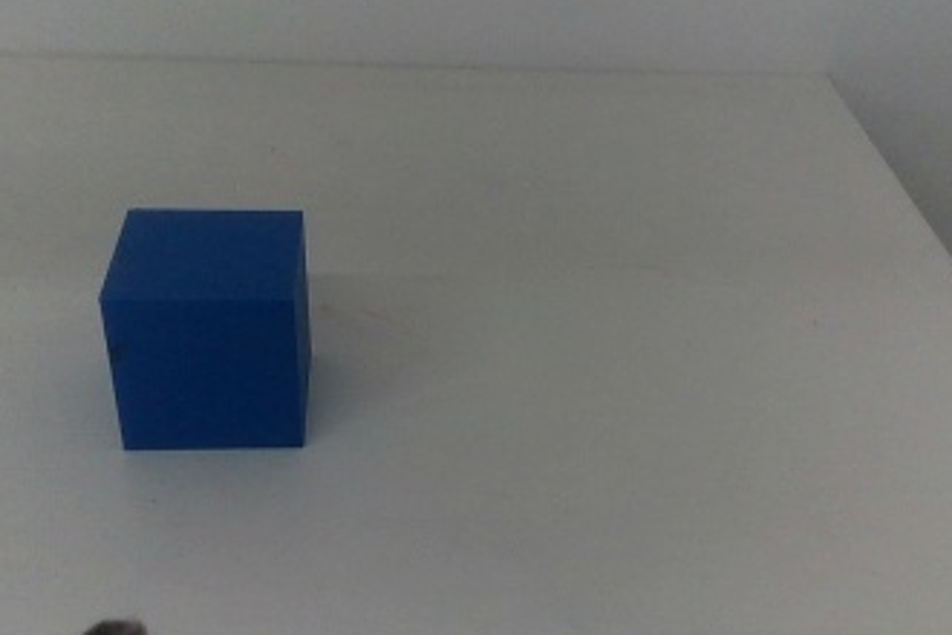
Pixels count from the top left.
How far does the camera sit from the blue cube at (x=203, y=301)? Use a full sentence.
The estimated depth of the blue cube at (x=203, y=301) from the camera is 353 mm.
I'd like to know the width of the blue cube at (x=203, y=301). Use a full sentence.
A grasp on the blue cube at (x=203, y=301) requires a jaw opening of about 54 mm.
